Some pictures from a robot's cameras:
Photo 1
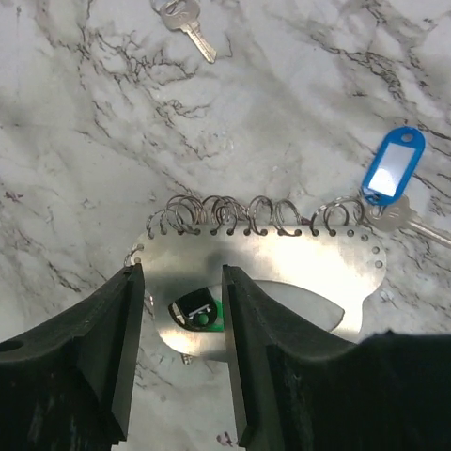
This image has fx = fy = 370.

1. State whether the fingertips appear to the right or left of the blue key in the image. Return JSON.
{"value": "left"}
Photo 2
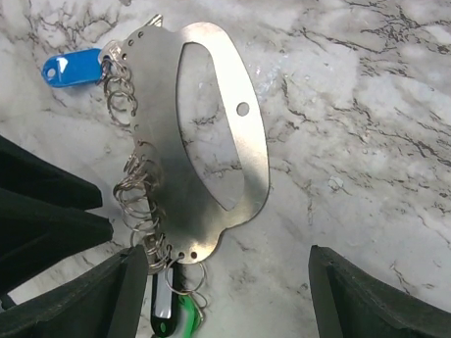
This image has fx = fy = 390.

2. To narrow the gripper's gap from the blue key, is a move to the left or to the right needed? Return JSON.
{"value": "left"}
